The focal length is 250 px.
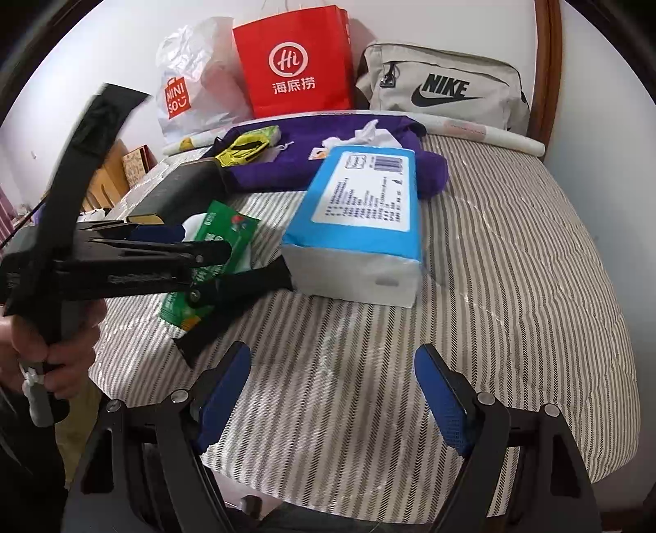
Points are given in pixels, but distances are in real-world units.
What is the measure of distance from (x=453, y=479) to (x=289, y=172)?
327mm

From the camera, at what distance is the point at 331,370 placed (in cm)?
16.2

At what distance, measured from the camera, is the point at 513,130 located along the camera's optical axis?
0.388 meters

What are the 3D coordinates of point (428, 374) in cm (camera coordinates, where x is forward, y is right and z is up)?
(9.6, 4.0, -4.0)

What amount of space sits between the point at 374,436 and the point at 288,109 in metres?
0.590

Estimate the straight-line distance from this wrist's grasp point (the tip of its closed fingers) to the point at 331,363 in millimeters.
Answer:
42

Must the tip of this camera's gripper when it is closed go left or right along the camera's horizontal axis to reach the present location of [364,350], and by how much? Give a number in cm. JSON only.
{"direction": "right", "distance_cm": 2.1}

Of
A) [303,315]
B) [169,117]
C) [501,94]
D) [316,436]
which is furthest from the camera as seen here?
[169,117]

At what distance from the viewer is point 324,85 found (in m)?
0.407

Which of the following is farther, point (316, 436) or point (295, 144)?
point (295, 144)

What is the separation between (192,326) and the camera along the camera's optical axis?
18.5 cm

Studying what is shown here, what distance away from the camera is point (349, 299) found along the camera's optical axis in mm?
188

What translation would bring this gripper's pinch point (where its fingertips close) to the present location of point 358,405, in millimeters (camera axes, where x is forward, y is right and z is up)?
(17, 15, -44)

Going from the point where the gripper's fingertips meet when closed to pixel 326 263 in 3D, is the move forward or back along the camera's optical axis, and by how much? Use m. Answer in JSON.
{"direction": "forward", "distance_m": 0.031}

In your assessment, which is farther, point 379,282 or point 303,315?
point 303,315

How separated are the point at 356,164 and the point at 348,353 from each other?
15.7 cm

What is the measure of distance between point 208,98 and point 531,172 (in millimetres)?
662

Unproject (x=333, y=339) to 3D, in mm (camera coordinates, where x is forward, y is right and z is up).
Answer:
(175, 1, -43)

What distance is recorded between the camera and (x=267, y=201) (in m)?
0.291

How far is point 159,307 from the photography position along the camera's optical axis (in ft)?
0.681

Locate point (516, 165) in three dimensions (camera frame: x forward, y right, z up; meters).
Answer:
(0.319, 0.317, 0.195)

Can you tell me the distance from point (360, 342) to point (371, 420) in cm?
5.5

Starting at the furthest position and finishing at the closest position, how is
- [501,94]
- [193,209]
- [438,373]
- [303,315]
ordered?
[501,94]
[193,209]
[303,315]
[438,373]

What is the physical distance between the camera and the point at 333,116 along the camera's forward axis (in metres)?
0.387

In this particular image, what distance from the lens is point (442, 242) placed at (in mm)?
223

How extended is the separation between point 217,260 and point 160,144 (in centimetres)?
86.1
